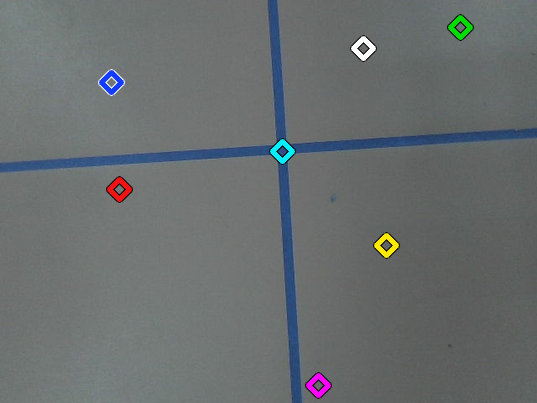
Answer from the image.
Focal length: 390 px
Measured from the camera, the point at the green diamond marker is 0.393 m away.
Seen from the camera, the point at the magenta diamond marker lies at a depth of 0.388 m.
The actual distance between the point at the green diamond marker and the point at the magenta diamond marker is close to 0.387 m.
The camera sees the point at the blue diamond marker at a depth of 0.402 m.
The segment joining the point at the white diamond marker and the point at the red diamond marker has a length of 0.287 m.
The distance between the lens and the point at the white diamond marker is 0.395 m.
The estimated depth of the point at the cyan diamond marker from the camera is 0.395 m.
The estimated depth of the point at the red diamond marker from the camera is 0.399 m.
